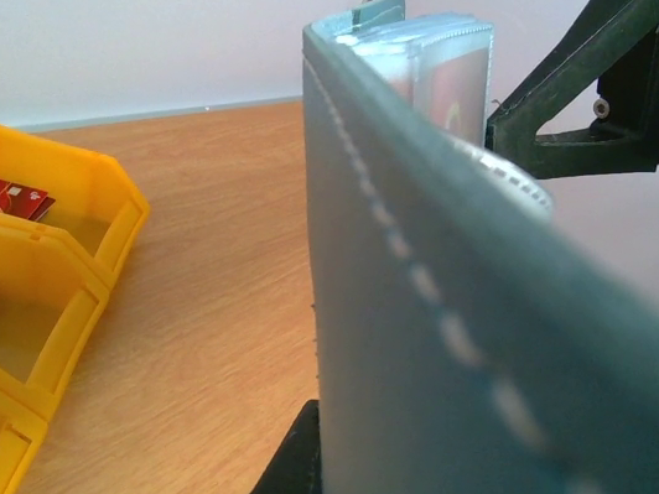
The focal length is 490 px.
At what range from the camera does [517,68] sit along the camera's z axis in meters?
0.725

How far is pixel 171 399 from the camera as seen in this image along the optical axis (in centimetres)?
40.0

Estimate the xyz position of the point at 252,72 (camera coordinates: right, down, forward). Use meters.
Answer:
(-0.125, -0.283, 0.791)

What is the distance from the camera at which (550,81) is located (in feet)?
0.390

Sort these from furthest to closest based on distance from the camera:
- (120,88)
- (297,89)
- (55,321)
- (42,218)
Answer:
(297,89)
(120,88)
(42,218)
(55,321)

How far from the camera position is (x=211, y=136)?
69.1cm

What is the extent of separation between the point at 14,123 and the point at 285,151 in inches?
13.48

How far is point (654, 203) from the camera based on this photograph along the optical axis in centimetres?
65.1

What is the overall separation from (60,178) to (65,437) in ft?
0.807

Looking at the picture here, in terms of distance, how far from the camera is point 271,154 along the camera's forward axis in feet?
2.339

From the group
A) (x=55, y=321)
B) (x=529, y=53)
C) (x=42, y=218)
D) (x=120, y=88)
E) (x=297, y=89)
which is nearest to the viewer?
(x=55, y=321)

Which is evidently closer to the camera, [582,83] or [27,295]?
[582,83]

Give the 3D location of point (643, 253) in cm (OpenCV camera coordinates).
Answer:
(44.9, 0.9, 67.6)

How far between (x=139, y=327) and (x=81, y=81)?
0.355 metres

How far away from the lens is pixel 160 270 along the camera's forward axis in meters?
0.491

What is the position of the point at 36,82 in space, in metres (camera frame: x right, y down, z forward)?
(-0.343, -0.193, 0.574)

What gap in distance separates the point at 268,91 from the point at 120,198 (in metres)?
0.436

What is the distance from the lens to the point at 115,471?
1.142ft

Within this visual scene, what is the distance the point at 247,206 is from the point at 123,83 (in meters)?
0.242

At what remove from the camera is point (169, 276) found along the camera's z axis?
489mm

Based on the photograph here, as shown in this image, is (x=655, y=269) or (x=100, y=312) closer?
(x=100, y=312)

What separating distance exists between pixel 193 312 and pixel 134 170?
21.9cm

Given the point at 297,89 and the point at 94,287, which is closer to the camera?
the point at 94,287
